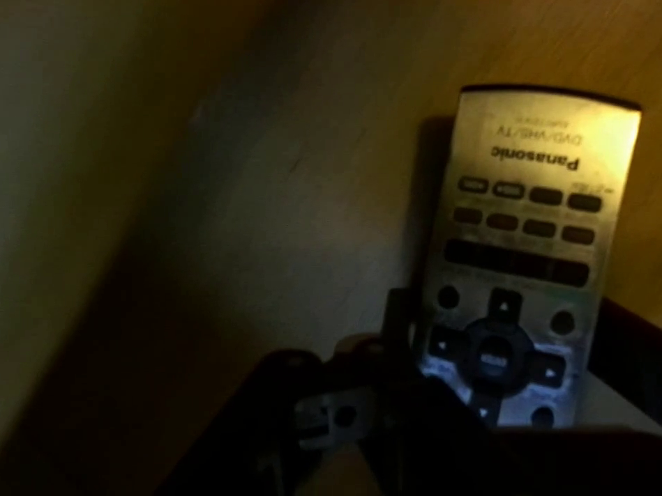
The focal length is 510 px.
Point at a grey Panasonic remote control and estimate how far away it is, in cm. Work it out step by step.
Location: (543, 139)
Endpoints: (432, 238), (604, 272)
Size in the image = √((604 - 432)² + (272 - 238)²) = 175 px
Physical size ≈ 4.7 cm
Distance = focal length · physical size / size in the image = 510 · 4.7 / 175 = 13.7 cm
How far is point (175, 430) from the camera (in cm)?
19.4
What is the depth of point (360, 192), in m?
0.180
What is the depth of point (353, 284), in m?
0.179
